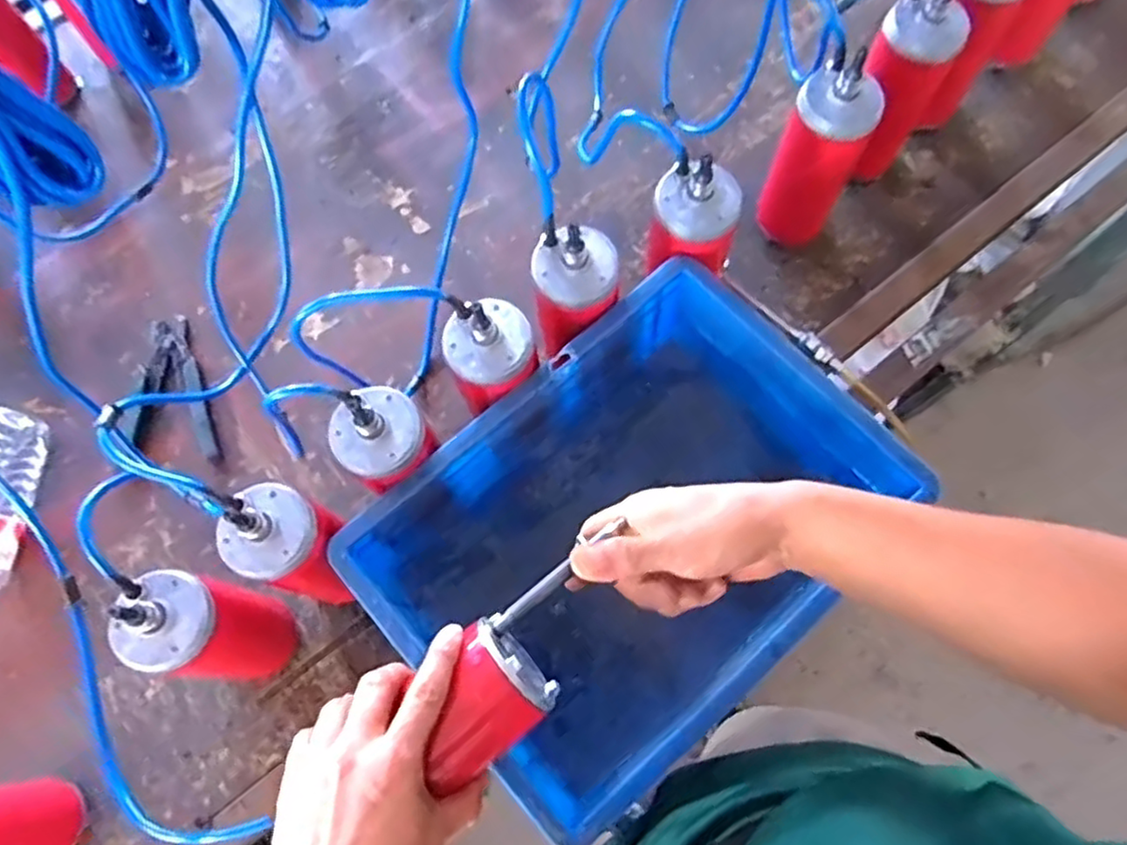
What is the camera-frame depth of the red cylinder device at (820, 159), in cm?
68.1
